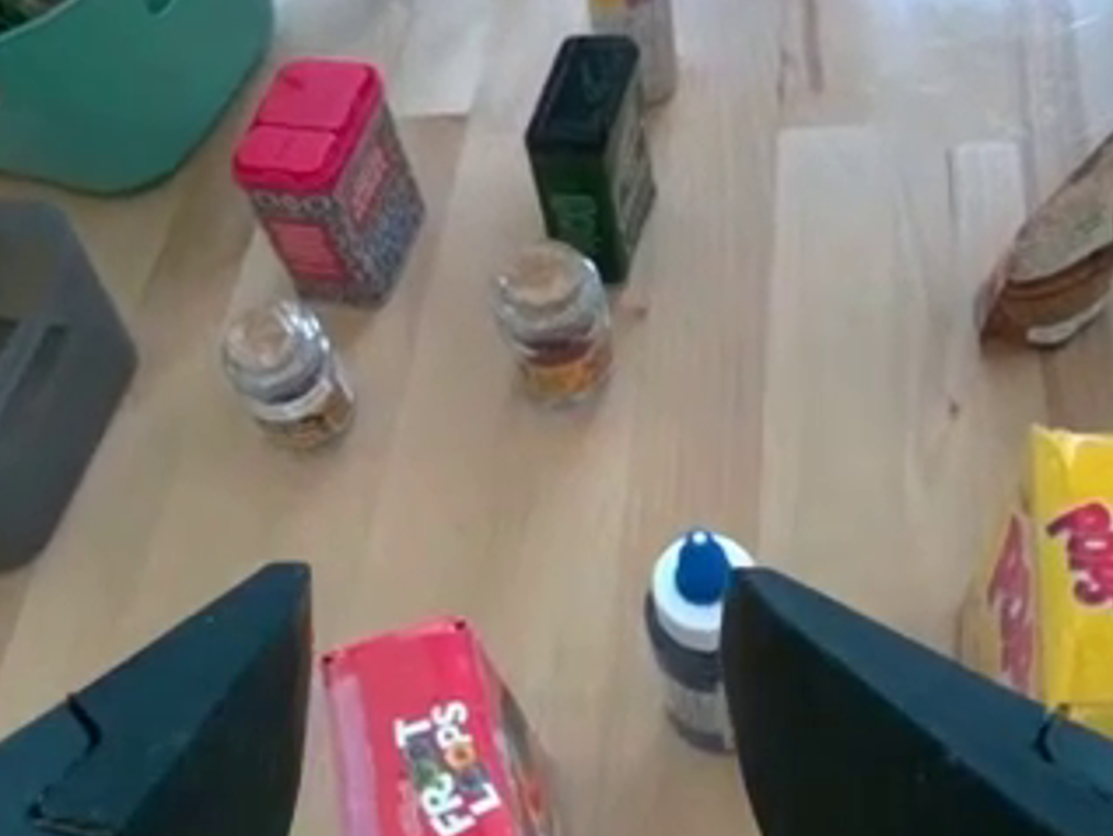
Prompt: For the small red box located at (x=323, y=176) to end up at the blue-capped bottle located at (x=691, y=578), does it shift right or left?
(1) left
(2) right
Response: (2) right

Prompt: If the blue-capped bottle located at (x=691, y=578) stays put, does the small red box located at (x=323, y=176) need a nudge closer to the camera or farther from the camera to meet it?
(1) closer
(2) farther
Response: (1) closer

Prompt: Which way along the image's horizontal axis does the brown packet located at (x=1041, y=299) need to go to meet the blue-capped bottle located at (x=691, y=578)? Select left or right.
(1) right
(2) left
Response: (2) left

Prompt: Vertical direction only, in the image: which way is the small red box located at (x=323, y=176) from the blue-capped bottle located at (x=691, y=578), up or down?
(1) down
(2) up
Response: (2) up

